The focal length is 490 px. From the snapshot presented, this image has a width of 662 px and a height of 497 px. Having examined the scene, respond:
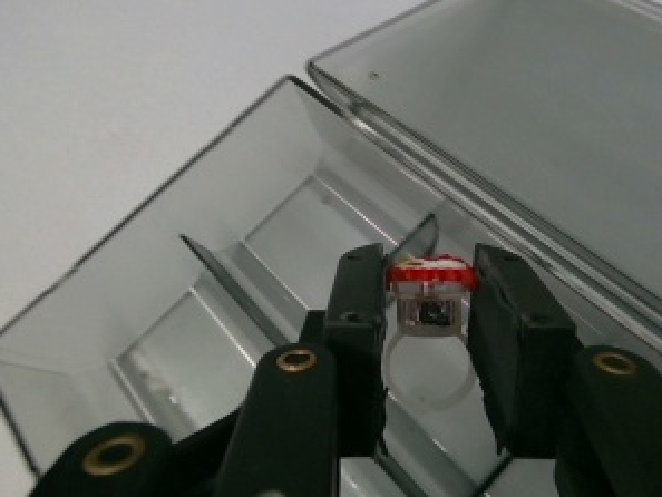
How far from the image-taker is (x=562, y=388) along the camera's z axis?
0.067m

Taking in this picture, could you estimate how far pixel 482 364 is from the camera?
0.085 meters

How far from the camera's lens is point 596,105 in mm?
159

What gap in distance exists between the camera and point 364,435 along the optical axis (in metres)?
0.073

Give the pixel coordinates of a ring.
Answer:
(431, 304)

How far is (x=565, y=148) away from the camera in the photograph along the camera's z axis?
6.20 inches

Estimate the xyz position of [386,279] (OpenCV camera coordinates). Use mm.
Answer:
(11, 6, 90)

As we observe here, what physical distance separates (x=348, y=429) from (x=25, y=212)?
0.709ft

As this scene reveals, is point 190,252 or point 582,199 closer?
point 582,199

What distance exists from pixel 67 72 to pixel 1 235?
93 millimetres

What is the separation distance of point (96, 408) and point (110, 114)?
139mm

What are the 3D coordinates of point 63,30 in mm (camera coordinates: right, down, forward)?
(-148, -122, 284)

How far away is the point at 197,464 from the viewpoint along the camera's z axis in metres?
0.063

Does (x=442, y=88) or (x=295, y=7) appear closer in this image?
(x=442, y=88)

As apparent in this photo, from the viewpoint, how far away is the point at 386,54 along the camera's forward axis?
0.654 feet

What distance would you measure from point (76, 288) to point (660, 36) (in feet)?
0.695

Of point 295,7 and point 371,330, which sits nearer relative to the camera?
point 371,330

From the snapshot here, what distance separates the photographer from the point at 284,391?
62mm
